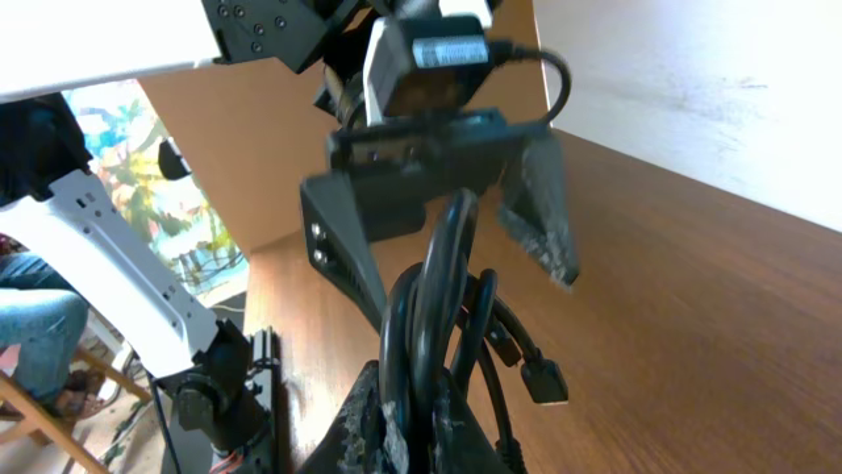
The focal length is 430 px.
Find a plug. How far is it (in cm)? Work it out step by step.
Position in the image: (545, 382)
Opposite edges: (528, 389), (561, 375)
Size in pixels = √((561 - 528)² + (389 - 375)²) = 36 px
Actual size ≈ 1.4 cm
Distance = focal length · actual size / size in pixels = 430 · 1.4 / 36 = 16.7 cm
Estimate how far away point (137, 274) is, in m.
0.376
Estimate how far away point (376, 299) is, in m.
0.181
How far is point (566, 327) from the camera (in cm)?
53.7
